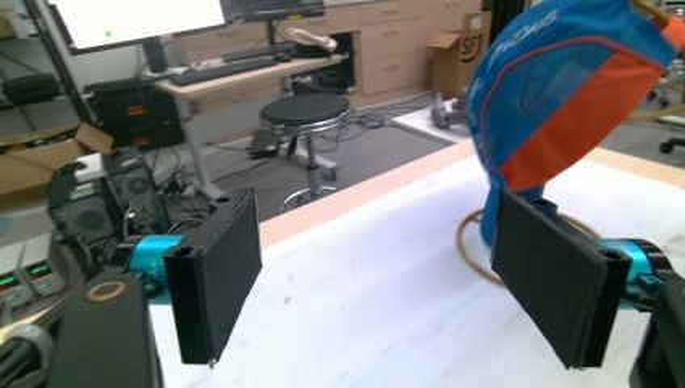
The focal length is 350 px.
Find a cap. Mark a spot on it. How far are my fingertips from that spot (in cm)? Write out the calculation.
Where the fingertips would meet: pixel (372, 217), depth ≈ 11.4 cm
Cap: pixel (566, 104), depth ≈ 24.3 cm
Forward = object depth − fingertip depth = 24.3 − 11.4 = 12.9 cm
Right of the fingertips ≈ 14.6 cm
Down from the fingertips ≈ -7.0 cm
Total distance = √(forward² + right² + down²) = √(12.9² + 14.6² + (-7.0)²) = 20.7 cm
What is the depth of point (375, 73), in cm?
289.5
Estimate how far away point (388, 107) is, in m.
2.91
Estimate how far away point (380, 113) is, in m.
2.76
